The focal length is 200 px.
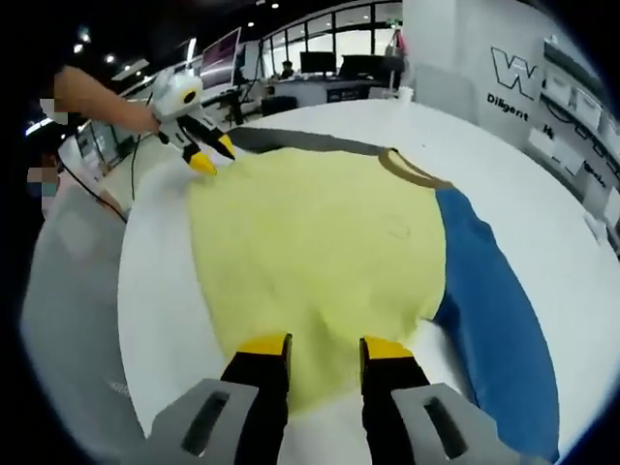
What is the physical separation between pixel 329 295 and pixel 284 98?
2.677 meters

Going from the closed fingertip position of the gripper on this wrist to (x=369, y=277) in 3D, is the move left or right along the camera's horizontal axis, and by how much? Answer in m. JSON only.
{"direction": "right", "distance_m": 0.028}

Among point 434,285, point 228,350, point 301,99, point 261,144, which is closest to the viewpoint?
point 228,350

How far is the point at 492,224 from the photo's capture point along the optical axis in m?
0.205

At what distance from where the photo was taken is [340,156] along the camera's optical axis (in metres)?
0.310

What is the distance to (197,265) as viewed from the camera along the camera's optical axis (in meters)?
0.180

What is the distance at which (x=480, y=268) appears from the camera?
6.19 inches

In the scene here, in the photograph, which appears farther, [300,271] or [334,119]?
[334,119]

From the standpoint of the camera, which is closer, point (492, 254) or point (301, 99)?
point (492, 254)

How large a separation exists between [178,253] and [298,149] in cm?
25.3

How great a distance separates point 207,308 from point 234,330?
0.116ft

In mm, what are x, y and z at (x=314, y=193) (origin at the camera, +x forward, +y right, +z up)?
(243, -9, 59)

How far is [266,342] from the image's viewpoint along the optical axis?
0.093 meters

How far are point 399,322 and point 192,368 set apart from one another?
0.167 metres

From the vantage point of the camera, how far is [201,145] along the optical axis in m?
0.451

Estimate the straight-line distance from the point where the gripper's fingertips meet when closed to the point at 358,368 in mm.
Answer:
35

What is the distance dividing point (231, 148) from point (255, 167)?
5.6 centimetres

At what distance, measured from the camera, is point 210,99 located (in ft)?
1.518

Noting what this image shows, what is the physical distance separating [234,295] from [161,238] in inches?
6.37

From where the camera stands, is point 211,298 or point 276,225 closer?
point 211,298

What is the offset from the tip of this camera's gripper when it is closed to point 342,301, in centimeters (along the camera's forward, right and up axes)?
(2.4, 0.5, 1.0)

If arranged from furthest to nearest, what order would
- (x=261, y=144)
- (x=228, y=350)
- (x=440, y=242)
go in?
1. (x=261, y=144)
2. (x=440, y=242)
3. (x=228, y=350)

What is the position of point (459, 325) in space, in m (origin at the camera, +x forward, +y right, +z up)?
(0.119, 0.103, -0.063)

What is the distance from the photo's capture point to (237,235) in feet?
0.669

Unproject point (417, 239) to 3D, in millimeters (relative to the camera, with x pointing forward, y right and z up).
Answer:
(187, 94, 3)

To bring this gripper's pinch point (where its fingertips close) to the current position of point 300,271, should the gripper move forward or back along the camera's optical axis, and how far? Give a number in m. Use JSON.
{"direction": "forward", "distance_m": 0.045}

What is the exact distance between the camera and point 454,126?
52.0 centimetres
